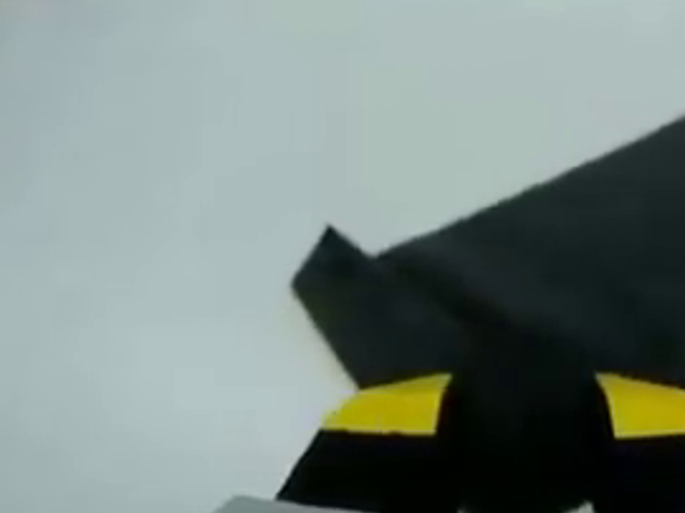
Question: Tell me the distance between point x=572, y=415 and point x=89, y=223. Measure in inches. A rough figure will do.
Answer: About 9 in, straight-line.

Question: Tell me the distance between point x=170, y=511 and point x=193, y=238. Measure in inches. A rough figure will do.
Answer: About 4 in, straight-line.

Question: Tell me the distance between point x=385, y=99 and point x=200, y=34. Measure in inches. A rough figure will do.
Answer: About 8 in, straight-line.

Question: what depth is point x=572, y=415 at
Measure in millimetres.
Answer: 112 mm or so.

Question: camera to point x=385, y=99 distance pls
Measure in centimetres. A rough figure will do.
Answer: 23 cm or so.

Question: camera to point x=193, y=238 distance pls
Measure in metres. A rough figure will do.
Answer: Roughly 0.21 m from the viewpoint.

